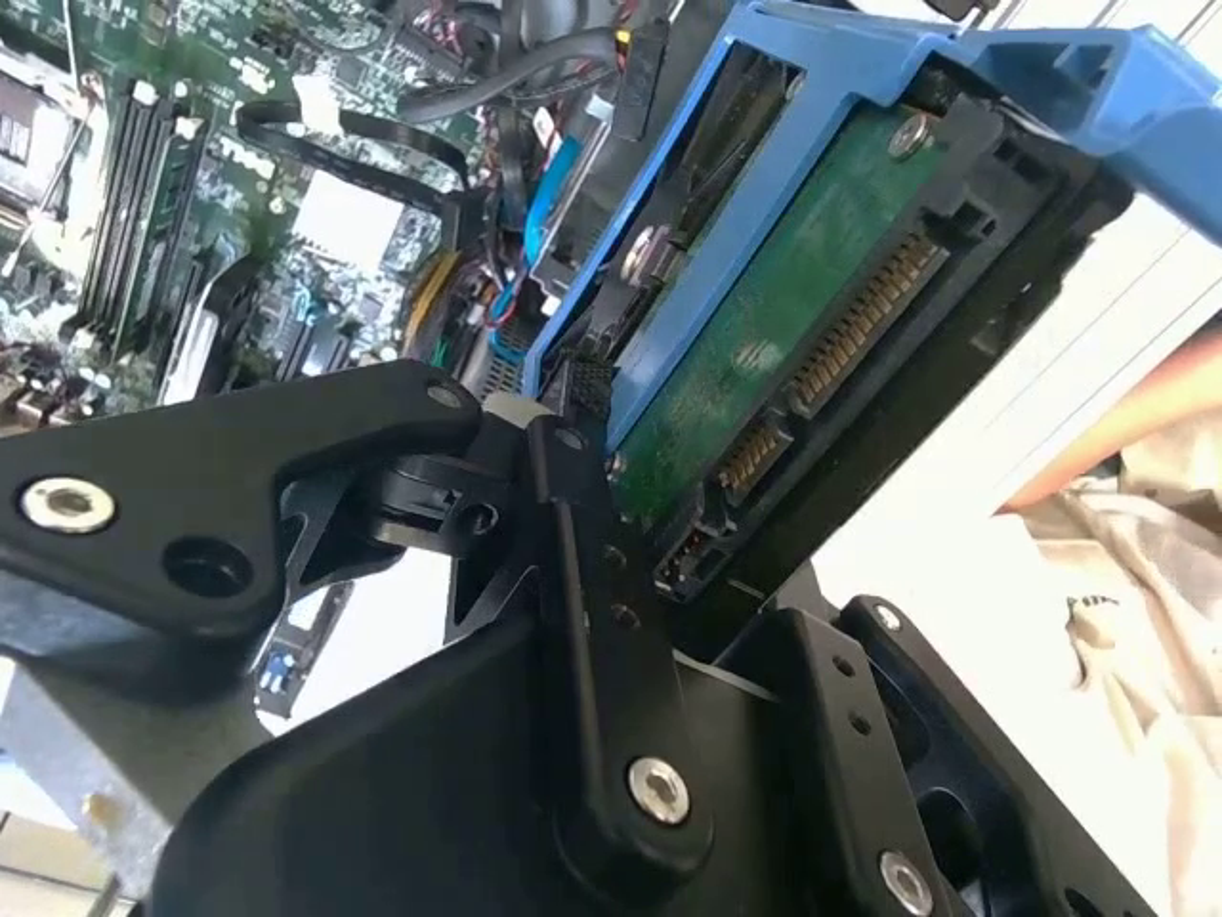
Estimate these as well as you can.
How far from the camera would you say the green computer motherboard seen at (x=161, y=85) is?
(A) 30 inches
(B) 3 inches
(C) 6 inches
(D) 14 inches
(D) 14 inches
